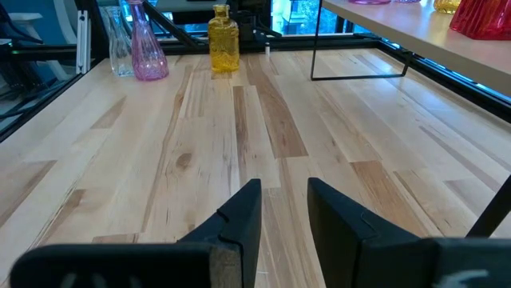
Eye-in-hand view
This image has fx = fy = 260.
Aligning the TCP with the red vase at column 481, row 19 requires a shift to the right.
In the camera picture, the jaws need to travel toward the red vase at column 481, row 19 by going up.
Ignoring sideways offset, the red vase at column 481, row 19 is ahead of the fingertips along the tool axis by 140 millimeters.
